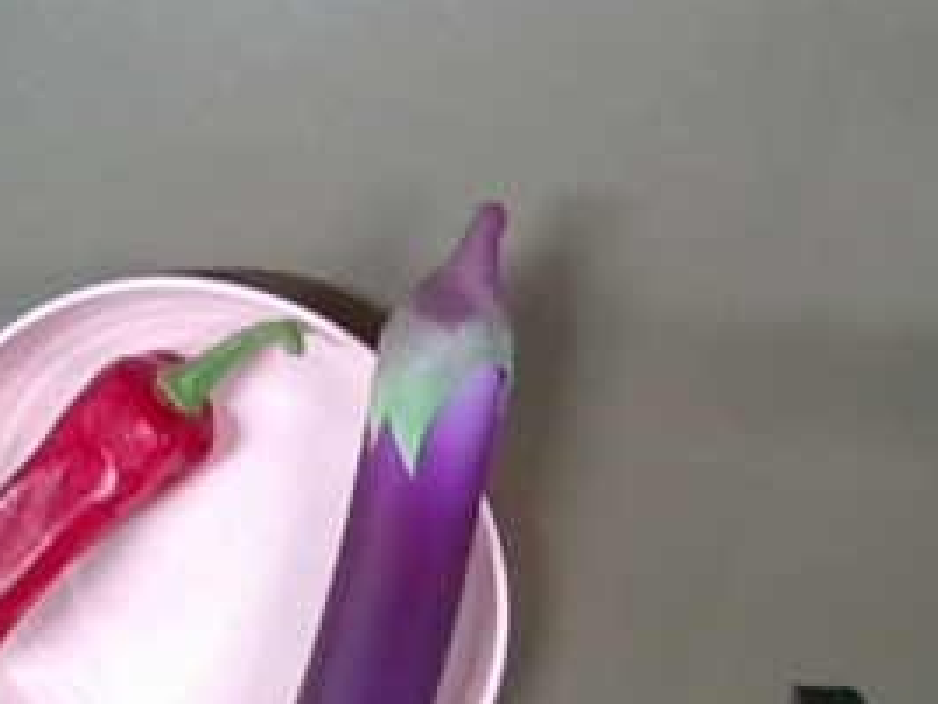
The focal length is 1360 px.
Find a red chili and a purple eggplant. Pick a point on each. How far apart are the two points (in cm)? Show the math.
Red chili: pixel (47, 513), depth: about 41.3 cm
Purple eggplant: pixel (383, 607), depth: about 36.3 cm
Gap in the image plane: about 10.7 cm
Depth gap = 41.3 - 36.3 = 5.0 cm
Distance = sqrt(gap in the image plane^2 + depth gap^2) = sqrt(10.7^2 + 5.0^2) = 11.8 cm
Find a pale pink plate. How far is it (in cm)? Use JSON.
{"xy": [169, 674], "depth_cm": 45.3}
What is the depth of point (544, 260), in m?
0.406
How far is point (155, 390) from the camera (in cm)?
40.6
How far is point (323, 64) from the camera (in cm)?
40.6
